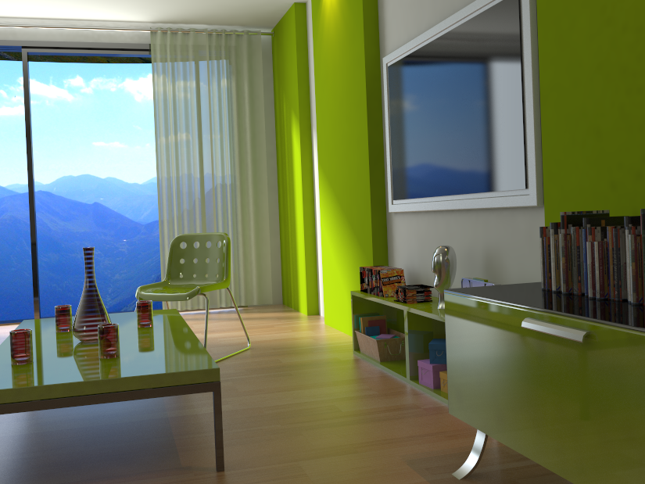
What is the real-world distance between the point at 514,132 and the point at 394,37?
4.81 feet

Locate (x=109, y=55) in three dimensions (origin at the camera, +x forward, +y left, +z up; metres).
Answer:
(6.27, 1.95, 1.71)

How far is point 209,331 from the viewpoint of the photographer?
5217mm

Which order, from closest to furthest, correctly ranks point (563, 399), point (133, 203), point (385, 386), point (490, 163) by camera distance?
point (563, 399) → point (490, 163) → point (385, 386) → point (133, 203)

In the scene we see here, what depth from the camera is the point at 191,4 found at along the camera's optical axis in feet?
18.6

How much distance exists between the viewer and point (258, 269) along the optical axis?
6498mm

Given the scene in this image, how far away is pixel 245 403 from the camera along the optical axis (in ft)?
10.4

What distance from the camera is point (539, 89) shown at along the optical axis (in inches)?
108

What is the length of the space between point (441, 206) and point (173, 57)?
3667mm

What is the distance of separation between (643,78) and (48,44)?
535cm

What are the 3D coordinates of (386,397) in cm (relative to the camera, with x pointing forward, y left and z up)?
(318, -29, -71)

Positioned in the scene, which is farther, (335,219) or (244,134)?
(244,134)

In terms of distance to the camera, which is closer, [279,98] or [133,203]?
[279,98]

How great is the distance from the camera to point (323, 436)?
2.65m

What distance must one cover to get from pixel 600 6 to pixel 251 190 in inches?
178

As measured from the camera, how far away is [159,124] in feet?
20.5

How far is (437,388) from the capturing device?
3.22 metres

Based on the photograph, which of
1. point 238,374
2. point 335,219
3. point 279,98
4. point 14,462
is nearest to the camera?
point 14,462

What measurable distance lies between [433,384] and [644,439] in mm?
1794

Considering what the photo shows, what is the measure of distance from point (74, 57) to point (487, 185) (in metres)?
10.6

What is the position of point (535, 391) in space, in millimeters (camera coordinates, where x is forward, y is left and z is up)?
(1802, -546, -383)

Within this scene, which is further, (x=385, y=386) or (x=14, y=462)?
(x=385, y=386)

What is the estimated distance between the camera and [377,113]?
4.30 m
